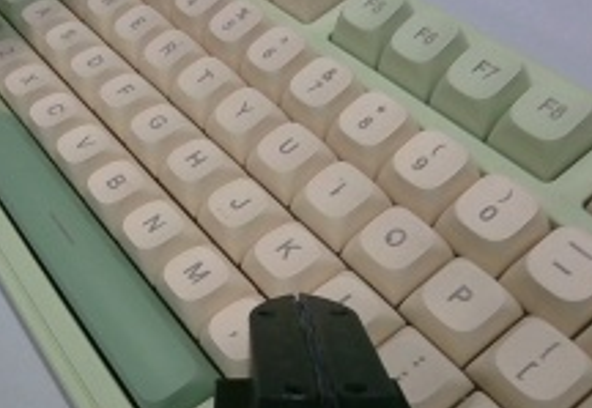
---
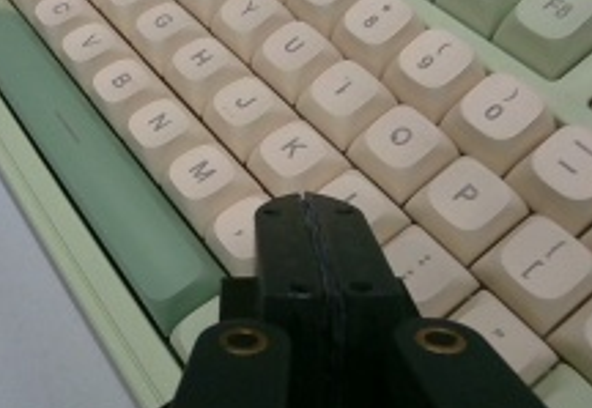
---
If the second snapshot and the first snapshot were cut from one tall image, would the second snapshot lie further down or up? down
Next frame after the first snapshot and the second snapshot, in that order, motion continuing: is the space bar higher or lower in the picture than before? higher
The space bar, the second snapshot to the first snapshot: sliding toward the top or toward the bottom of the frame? toward the bottom
